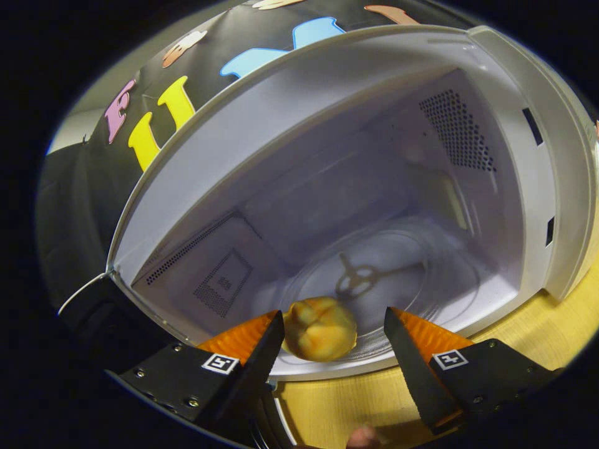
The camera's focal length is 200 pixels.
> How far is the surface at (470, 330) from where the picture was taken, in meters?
Somewhere near 0.087 m.
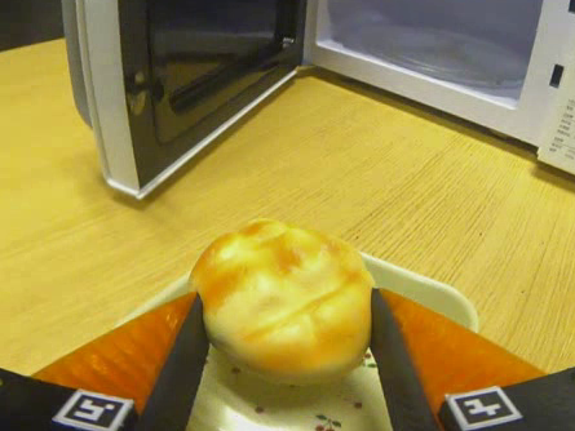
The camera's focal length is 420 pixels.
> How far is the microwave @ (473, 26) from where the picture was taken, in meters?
Somewhere near 0.348 m.
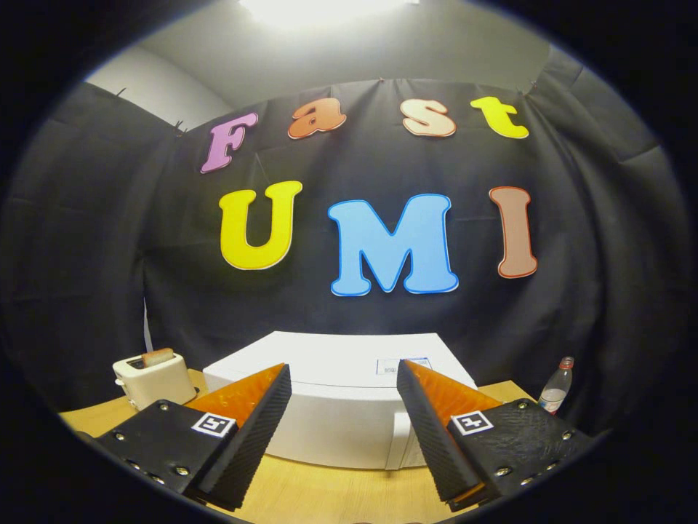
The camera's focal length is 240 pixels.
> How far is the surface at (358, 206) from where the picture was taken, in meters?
Somewhere near 0.629 m.
